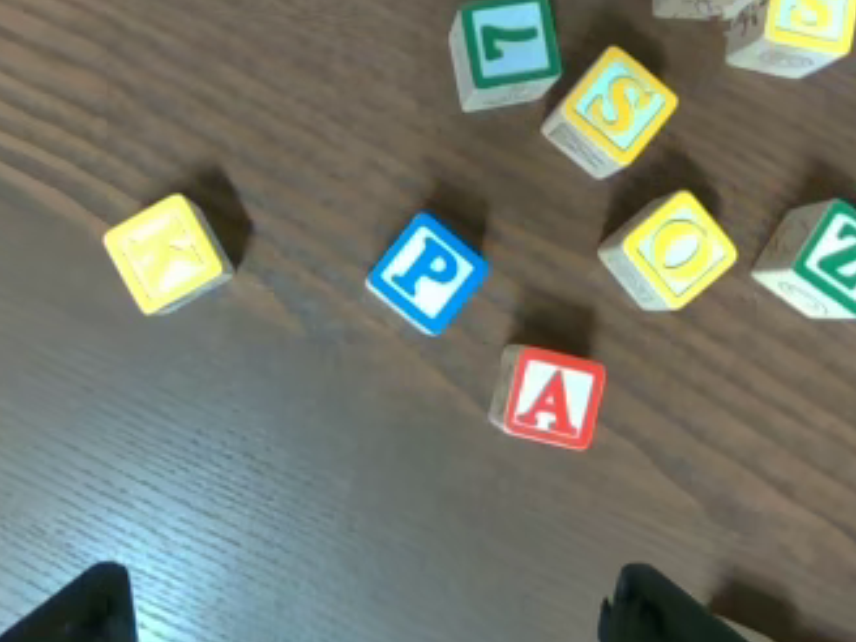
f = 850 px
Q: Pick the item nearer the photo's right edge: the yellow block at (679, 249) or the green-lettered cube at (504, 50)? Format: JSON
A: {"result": "the yellow block"}
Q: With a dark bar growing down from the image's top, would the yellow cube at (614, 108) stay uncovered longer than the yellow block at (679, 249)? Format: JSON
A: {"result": "no"}
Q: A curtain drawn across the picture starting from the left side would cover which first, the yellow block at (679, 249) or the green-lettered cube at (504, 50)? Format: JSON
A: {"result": "the green-lettered cube"}
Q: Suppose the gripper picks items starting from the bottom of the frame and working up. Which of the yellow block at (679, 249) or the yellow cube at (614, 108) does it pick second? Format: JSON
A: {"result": "the yellow cube"}
